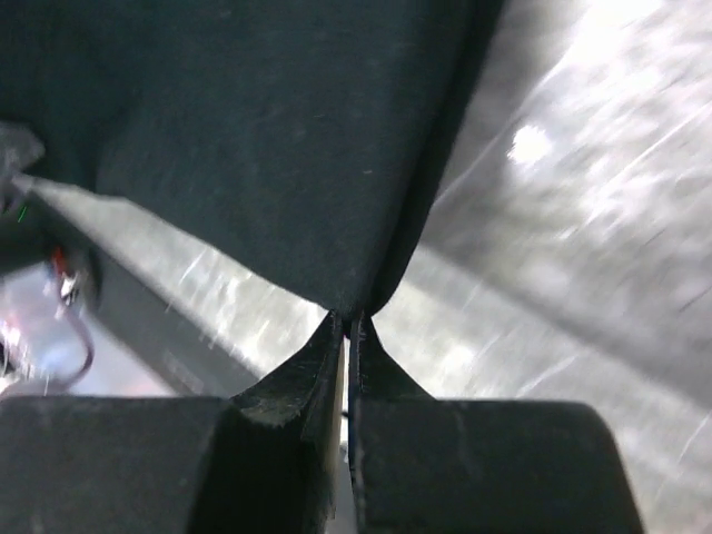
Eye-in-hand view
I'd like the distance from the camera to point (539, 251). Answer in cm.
roughly 14.9 cm
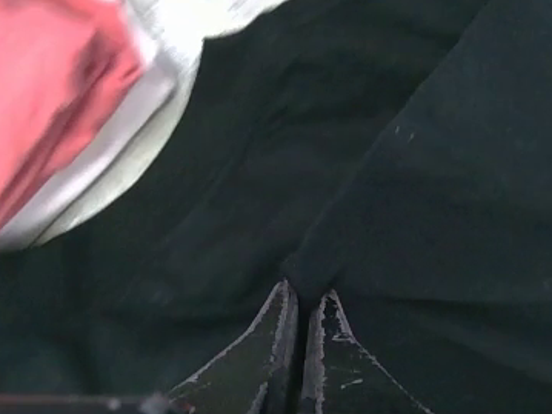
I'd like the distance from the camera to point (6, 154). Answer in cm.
roughly 20.3 cm
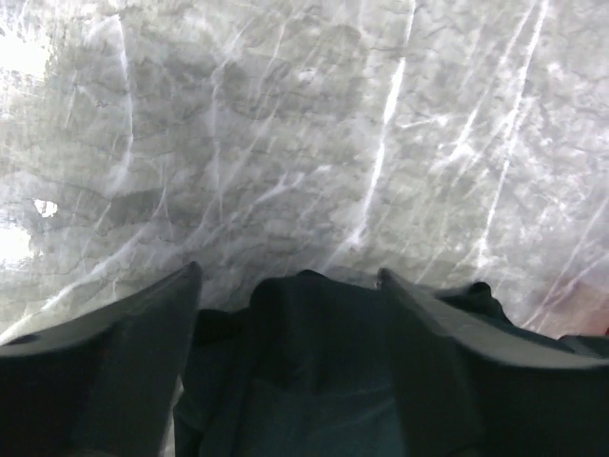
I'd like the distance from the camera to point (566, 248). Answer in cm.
roughly 32.1 cm
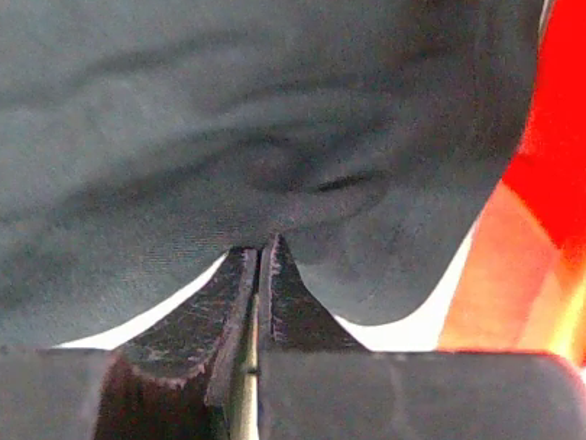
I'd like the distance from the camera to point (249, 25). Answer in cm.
roughly 16.5 cm
